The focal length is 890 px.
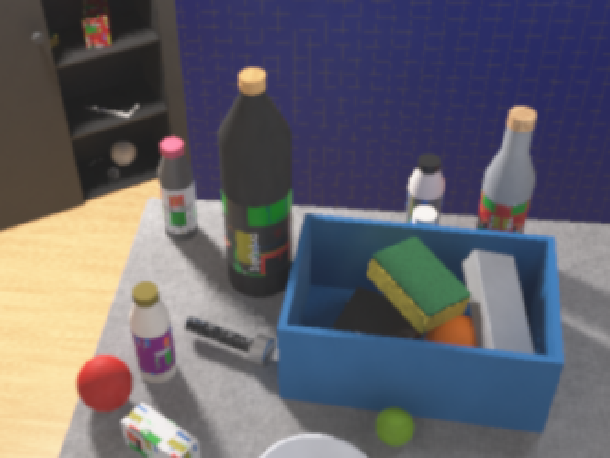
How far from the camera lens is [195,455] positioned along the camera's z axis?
37.95 inches

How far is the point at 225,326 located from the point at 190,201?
0.193 metres

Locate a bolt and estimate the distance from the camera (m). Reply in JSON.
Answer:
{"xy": [226, 337], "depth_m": 1.089}

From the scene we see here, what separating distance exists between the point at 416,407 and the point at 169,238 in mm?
443

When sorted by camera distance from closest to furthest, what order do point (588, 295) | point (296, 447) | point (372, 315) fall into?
point (296, 447)
point (372, 315)
point (588, 295)

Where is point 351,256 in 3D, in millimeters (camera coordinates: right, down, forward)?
(59, 35, 1146)

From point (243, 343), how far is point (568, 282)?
442 millimetres

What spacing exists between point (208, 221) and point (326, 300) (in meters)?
0.234

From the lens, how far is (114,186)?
8.384ft

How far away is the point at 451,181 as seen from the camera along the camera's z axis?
5.481 feet

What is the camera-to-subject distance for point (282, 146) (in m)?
1.035

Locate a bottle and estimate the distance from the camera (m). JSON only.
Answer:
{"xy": [151, 333], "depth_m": 1.009}

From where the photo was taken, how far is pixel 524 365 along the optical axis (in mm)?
949

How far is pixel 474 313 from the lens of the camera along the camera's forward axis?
3.382 feet

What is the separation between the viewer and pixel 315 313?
1152 mm

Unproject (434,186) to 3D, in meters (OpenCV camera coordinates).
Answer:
(0.171, -0.056, 1.205)

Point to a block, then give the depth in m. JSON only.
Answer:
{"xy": [497, 302], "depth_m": 1.020}

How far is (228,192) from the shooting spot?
3.533ft

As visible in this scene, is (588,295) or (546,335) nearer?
(546,335)

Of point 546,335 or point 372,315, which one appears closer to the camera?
point 546,335
